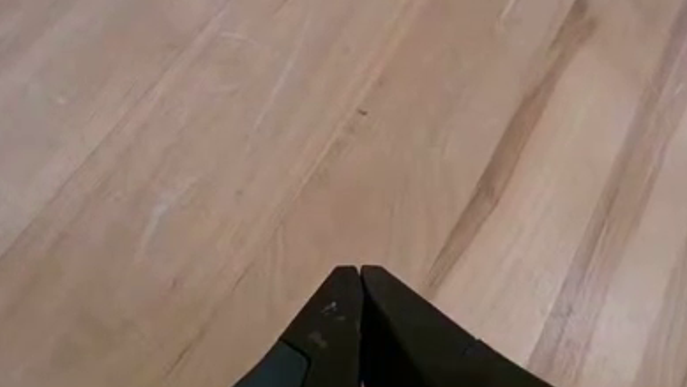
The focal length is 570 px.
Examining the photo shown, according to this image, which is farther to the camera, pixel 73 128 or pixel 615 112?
pixel 615 112

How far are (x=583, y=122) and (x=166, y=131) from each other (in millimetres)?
150

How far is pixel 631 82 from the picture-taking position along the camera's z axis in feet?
0.76

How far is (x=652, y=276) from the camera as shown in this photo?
0.720 feet

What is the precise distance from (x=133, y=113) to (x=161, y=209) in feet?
0.08

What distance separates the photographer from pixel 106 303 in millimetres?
125

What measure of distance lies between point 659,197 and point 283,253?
0.526ft

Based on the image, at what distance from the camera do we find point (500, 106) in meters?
0.19

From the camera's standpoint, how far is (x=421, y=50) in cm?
18.0

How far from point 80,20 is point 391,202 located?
9.4cm

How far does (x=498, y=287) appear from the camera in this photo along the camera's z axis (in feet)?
0.60

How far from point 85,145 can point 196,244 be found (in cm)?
3.4

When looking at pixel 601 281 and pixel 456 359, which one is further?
pixel 601 281

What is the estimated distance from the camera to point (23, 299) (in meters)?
0.12

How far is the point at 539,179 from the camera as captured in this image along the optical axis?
0.20 meters

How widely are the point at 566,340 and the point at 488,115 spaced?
3.08 inches

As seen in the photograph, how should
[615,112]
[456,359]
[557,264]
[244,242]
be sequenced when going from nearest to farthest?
[456,359] < [244,242] < [557,264] < [615,112]

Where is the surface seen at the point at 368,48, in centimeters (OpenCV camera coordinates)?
(0.7, -4.3, 17.0)

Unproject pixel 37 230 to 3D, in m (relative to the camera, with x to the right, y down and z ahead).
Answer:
(-0.067, 0.008, 0.120)

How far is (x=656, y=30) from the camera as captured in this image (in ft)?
0.80

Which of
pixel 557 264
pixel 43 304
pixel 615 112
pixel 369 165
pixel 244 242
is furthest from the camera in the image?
pixel 615 112

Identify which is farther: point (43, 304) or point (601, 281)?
point (601, 281)

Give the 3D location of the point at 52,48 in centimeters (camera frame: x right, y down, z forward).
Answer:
(-6.7, -3.3, 12.7)
